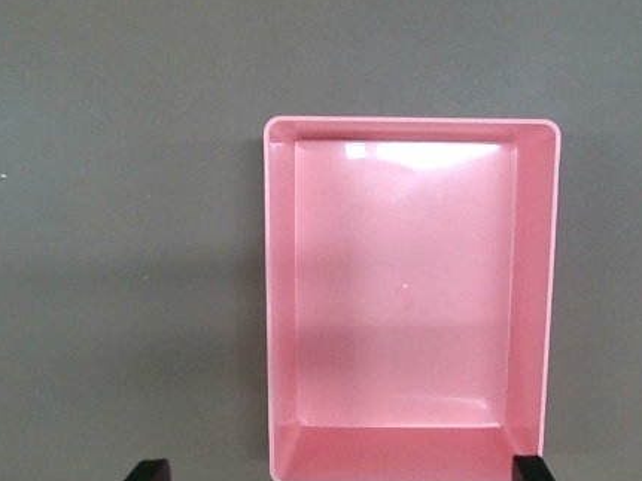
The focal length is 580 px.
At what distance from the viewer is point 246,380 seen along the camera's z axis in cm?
60.3

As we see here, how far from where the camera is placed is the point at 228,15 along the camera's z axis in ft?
1.822

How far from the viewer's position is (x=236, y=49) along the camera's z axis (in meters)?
0.559

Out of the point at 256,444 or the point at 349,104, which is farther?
the point at 256,444

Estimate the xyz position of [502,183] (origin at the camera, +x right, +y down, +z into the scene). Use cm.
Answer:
(17.8, -5.5, 55.0)

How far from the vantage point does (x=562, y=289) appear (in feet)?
1.828

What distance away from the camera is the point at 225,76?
563 millimetres

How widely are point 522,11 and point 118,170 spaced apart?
0.416 meters

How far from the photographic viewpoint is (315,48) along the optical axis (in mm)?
551

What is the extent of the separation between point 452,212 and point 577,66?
7.15 inches

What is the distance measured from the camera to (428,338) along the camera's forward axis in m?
0.579

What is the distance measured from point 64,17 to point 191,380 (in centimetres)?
37.2

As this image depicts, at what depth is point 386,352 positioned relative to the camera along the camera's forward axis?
58.5cm

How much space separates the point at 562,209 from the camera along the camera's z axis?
0.547 m

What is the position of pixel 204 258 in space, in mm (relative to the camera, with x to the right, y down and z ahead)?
(-114, 18, 589)

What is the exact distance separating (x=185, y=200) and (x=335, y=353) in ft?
0.704

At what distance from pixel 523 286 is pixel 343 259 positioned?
0.581 ft

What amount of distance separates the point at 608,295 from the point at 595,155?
0.141 m

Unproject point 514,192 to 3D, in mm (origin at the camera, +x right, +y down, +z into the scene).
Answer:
(190, -47, 550)

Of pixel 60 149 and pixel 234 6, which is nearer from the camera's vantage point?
pixel 234 6
